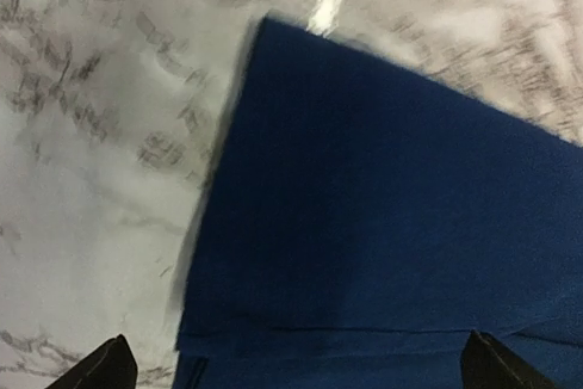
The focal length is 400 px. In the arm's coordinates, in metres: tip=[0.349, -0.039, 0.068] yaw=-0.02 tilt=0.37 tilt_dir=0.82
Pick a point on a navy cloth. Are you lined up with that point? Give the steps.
Navy cloth: pixel (389, 216)
Where the gripper would land: (259, 270)
Offset right in the image ≈ 0.055 m
Offset up in the image ≈ 0.017 m
Image right, in the arm's axes = (cos(yaw), sin(yaw)) = (cos(-0.02), sin(-0.02)) = (1.000, -0.020)
Image up, in the arm's axes = (-sin(yaw), cos(yaw)) = (0.020, 1.000)
Move = offset right × image right + offset up × image up = 0.055 × (1.000, -0.020) + 0.017 × (0.020, 1.000) = (0.055, 0.016) m
Goal = tip + move = (0.349, -0.039) + (0.055, 0.016) = (0.404, -0.023) m
Distance to move = √(0.055² + 0.016²) = 0.057 m
Lined up (within 0.02 m)? 0.057 ≥ 0.02, so no
